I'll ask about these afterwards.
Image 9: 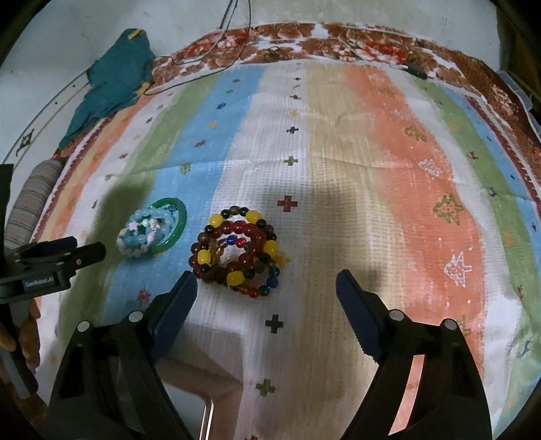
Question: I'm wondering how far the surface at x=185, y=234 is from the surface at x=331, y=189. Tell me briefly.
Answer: About 162 mm apart.

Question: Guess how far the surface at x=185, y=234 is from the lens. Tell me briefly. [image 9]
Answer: Somewhere near 212 mm.

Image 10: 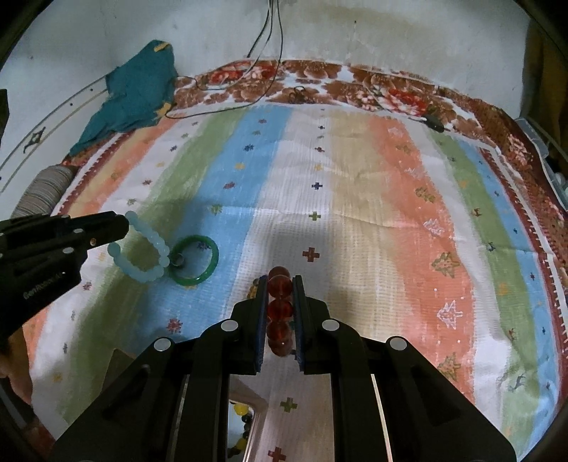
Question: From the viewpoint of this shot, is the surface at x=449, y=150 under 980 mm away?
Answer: yes

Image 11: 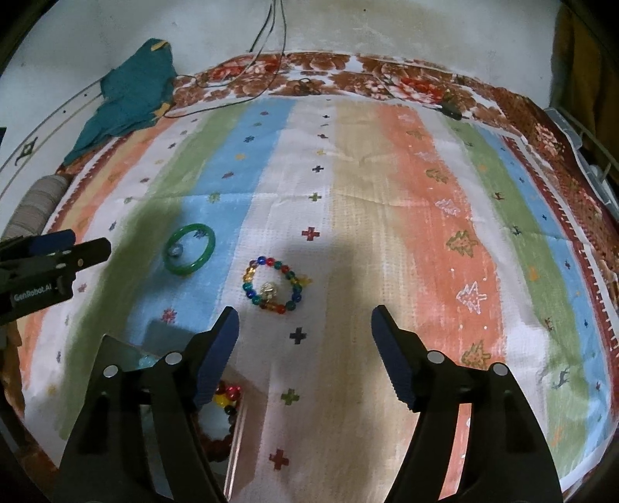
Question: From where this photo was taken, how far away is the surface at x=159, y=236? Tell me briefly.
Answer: Close to 281 mm.

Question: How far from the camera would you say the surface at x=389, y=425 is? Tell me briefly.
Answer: 151 mm, roughly.

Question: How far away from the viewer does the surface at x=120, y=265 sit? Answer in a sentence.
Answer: It's 251 mm away.

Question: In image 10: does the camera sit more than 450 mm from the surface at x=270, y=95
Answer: yes

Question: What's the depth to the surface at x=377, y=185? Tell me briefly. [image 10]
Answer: Somewhere near 327 mm.

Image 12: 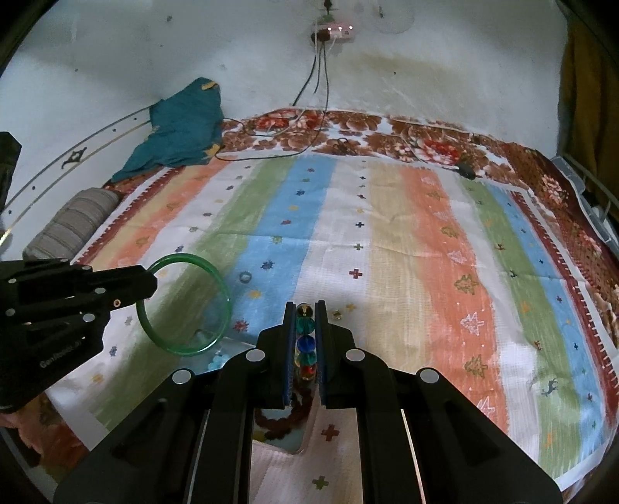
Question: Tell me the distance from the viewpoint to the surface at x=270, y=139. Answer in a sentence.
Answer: It's roughly 808 mm from the lens.

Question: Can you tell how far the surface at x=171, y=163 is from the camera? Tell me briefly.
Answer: Close to 740 mm.

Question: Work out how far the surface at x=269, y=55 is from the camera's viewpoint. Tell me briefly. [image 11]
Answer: Maybe 655 mm.

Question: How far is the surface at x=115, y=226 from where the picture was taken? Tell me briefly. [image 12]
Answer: Depth: 499 mm.

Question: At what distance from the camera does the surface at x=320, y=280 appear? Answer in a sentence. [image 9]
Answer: It's roughly 166 mm from the lens.

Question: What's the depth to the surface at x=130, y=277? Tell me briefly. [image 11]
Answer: 241 mm from the camera.

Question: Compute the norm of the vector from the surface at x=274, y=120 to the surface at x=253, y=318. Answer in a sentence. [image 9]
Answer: I get 263 mm.

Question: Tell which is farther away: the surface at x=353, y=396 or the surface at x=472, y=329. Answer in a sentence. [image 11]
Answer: My answer is the surface at x=472, y=329.

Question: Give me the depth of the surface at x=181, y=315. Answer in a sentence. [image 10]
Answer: That's 220 mm.

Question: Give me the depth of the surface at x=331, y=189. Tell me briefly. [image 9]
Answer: 207 mm.

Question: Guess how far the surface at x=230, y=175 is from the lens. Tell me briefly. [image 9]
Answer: 241 mm from the camera.

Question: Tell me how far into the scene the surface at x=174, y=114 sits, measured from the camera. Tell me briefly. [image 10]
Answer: 581 mm from the camera.

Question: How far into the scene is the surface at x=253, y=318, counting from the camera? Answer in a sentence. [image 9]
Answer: Its depth is about 159 mm.

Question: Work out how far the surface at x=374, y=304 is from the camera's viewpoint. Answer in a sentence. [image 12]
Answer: It's 314 mm away.

